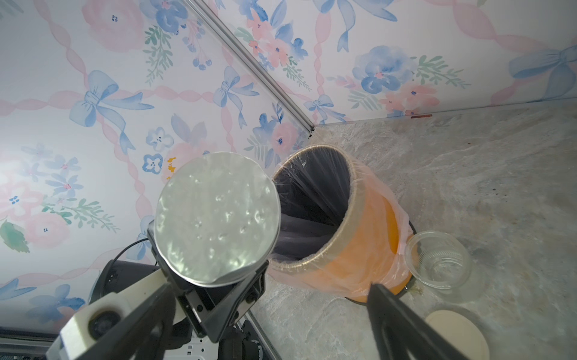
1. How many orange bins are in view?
Just one
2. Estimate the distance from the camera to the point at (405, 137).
around 22.1 inches
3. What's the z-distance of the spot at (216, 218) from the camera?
around 5.1 inches
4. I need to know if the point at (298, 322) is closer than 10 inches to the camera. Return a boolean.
false
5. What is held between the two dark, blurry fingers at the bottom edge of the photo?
Nothing can be seen held between those two fingers.
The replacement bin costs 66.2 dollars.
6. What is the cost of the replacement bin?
The replacement bin costs 66.2 dollars.
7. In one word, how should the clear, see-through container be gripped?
Gently
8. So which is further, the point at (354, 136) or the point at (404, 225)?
the point at (354, 136)
